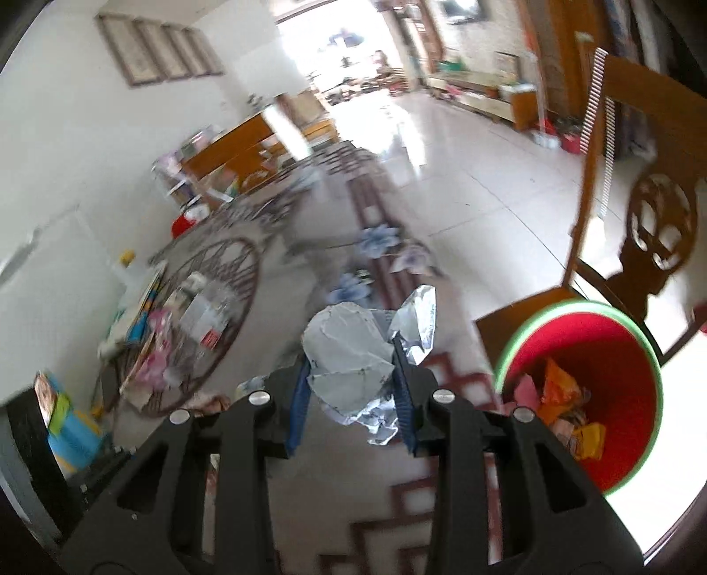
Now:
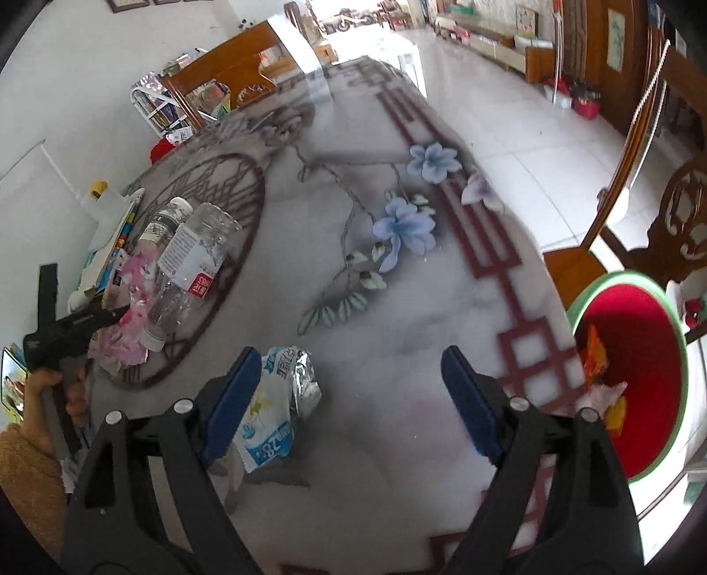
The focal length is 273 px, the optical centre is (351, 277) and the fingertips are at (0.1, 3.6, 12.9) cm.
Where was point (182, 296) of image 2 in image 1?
[196, 347]
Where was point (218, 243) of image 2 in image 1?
[223, 310]
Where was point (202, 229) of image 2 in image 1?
[213, 299]
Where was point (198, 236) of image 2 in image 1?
[209, 304]
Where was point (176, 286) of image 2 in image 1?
[192, 340]
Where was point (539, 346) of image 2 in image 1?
[440, 374]
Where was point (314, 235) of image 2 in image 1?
[289, 304]
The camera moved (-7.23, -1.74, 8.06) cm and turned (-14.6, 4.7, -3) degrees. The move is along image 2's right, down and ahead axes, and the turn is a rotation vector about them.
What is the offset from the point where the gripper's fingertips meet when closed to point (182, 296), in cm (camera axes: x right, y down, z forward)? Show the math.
Match in image 1: (196, 347)
Lens distortion: too large to triangulate
Estimated depth ≈ 23.2 cm
Right of the camera ≈ -16.8 cm
Down from the camera ≈ 1.9 cm
Offset = (right, down, depth) - fingertips = (-16.8, 1.9, 23.2) - (0.1, 3.6, 12.9) = (-16.9, -1.7, 10.3) cm
Between the fingers? no
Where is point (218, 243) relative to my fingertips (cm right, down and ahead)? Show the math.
Match in image 1: (223, 310)
Lens distortion: too large to triangulate
Estimated depth ≈ 24.4 cm
Right of the camera ≈ -13.2 cm
Down from the camera ≈ -3.3 cm
Offset = (right, down, depth) - fingertips = (-13.2, -3.3, 24.4) - (0.1, 3.6, 12.9) = (-13.3, -6.9, 11.5) cm
Between the fingers? no
